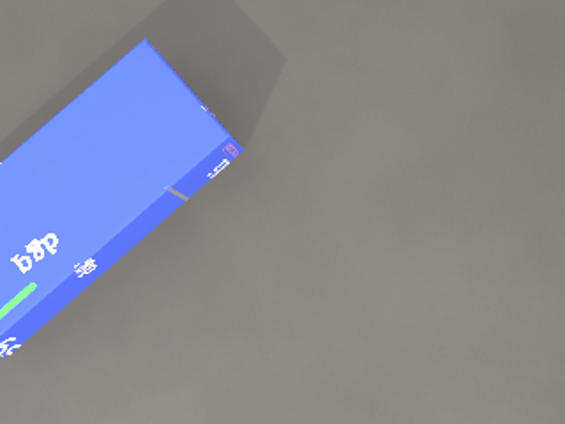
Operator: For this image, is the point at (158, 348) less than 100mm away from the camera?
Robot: no
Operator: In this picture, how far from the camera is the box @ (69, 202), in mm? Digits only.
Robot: 247
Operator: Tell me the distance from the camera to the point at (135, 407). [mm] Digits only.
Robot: 254
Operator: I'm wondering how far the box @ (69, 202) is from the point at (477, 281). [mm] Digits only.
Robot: 133
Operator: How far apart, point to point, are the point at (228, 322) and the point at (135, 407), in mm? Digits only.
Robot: 41
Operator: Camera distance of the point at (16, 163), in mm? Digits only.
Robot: 253
